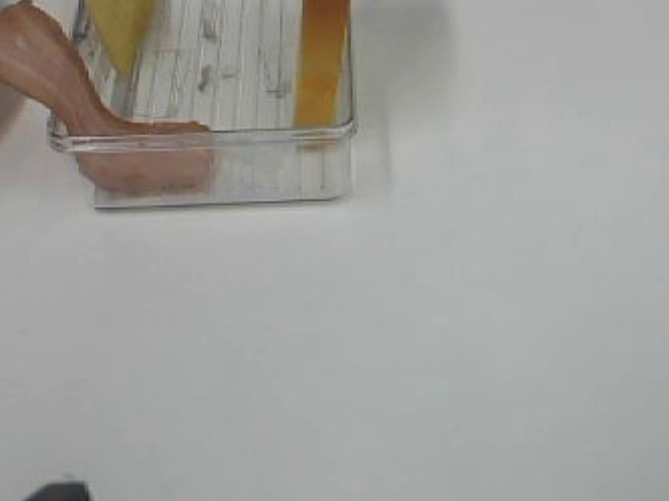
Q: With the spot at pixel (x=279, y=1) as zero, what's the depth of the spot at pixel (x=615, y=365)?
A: around -16.5 cm
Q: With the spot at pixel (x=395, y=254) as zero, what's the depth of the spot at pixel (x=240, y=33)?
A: around 10.5 cm
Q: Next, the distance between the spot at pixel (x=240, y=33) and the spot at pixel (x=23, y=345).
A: around 21.6 cm
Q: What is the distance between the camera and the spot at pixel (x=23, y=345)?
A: around 42.1 cm
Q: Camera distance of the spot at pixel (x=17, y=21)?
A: around 43.9 cm
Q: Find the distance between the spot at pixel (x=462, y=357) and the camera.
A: around 40.7 cm
